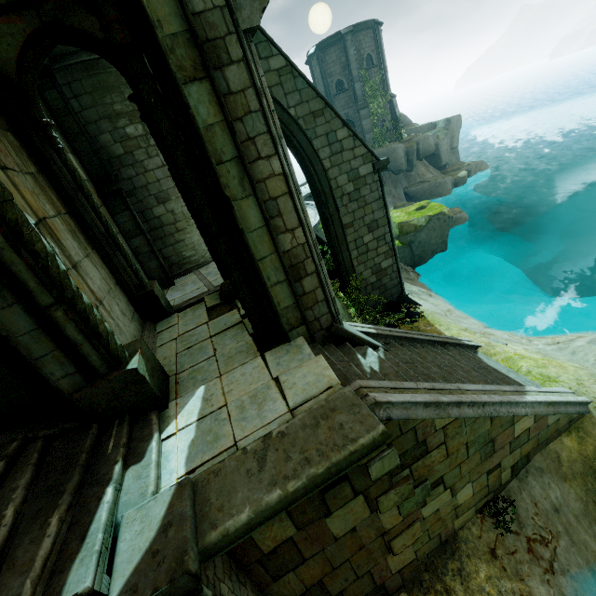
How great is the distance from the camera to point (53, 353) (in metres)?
4.17

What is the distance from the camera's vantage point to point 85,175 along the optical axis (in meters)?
9.84

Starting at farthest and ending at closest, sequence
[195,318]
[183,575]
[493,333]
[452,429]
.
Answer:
[493,333] → [195,318] → [452,429] → [183,575]

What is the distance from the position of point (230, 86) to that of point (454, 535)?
8.55 meters

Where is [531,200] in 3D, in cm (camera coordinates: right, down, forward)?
(2520, -1051, 3219)

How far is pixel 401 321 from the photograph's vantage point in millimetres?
10516

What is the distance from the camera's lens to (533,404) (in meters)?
5.43

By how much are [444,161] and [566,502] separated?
32440mm

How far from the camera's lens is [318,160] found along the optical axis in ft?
28.6

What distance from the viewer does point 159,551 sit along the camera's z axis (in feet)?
9.12

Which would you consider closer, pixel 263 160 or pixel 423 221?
pixel 263 160

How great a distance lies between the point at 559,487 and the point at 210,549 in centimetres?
661

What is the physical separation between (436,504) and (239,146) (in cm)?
654

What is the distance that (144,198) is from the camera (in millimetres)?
11219

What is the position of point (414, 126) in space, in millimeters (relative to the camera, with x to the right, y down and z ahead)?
(12869, -18918, 32812)

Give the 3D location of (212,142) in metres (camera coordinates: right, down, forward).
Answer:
(-1.16, -2.11, 4.06)

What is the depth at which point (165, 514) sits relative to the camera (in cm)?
309

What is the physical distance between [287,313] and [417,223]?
12.6m

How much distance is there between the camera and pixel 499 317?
1191cm

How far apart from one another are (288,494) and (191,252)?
11070 mm

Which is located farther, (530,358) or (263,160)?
(530,358)

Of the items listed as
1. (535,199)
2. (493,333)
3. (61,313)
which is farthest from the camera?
(535,199)

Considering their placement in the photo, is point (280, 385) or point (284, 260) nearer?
point (280, 385)
